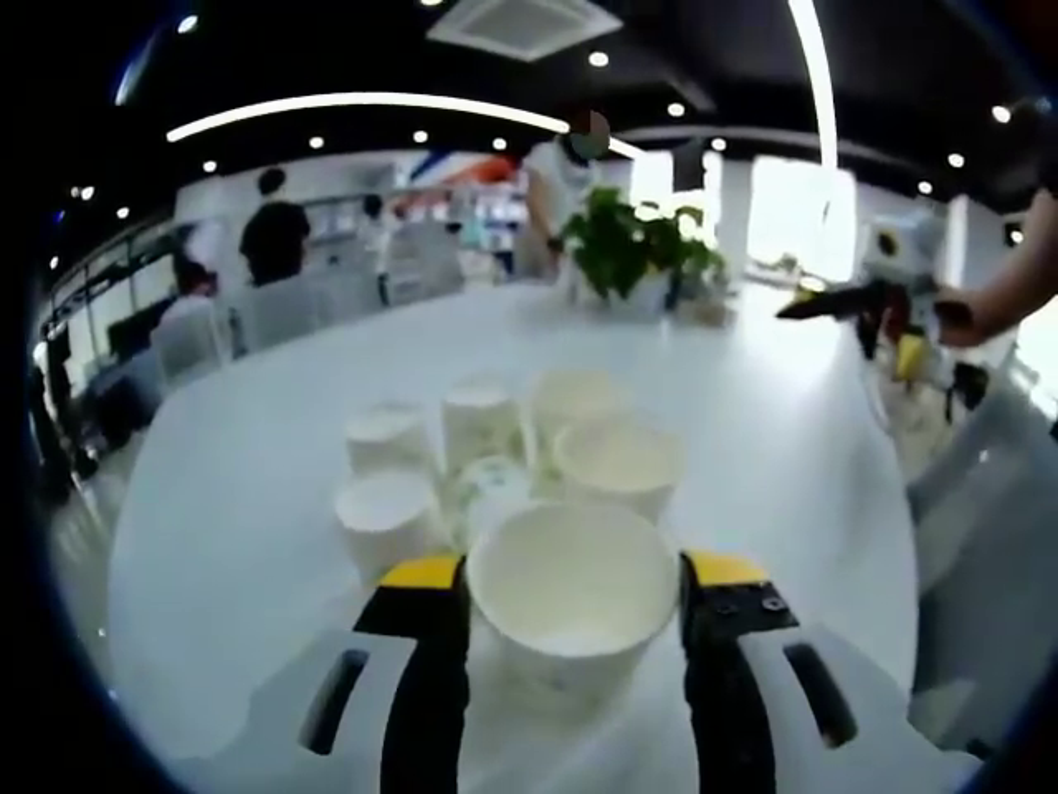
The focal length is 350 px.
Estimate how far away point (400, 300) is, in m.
2.403
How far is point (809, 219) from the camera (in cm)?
342.5
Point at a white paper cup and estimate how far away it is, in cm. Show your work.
Position in the image: (612, 459)
Edges: (556, 443), (678, 480)
Span in pixels = √((678 − 556)² + (480 − 443)²) = 127 px
Real span ≈ 7.1 cm
Depth = focal length × real span ÷ span in pixels = 350 × 7.1 ÷ 127 = 19.6 cm
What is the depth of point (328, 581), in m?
0.185
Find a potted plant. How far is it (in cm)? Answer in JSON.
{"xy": [633, 257], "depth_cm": 70.8}
